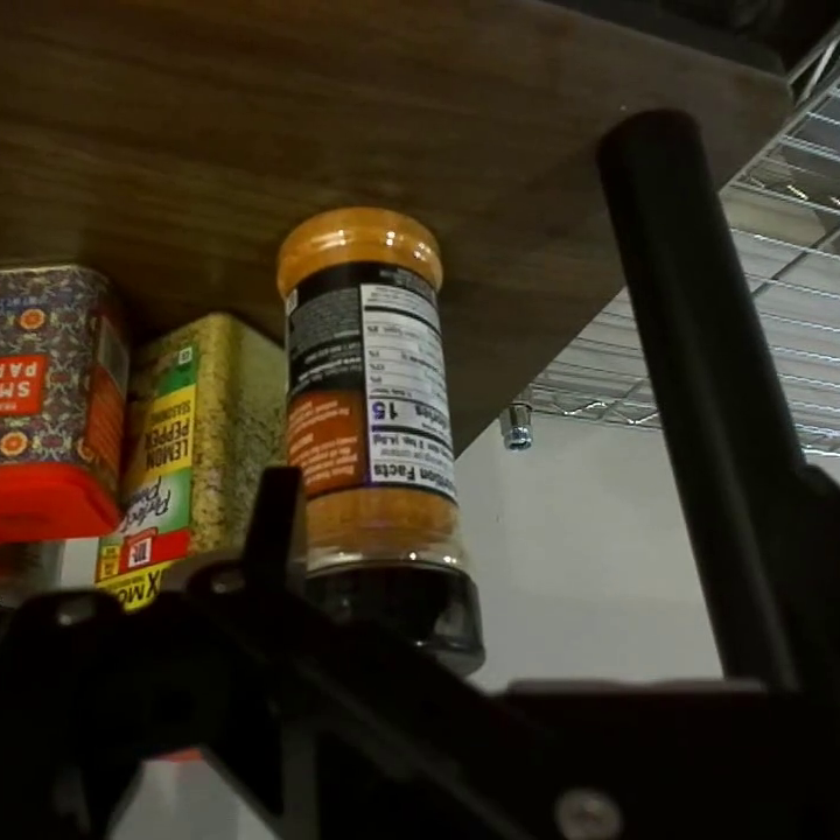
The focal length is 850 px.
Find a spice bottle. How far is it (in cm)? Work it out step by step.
Pixel: (358, 258)
Edges: (289, 453), (450, 435)
Apparent size = sqrt((450 - 289)^2 + (453 - 435)^2) = 162 px
Actual size ≈ 4.6 cm
Depth = focal length * actual size / apparent size = 850 * 4.6 / 162 = 24.1 cm
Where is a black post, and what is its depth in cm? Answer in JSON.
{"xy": [721, 404], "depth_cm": 19.3}
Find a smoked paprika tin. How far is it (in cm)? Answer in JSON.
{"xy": [0, 459], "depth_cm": 25.1}
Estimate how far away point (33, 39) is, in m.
0.208
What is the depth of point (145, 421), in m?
0.302
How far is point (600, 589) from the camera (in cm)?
59.4
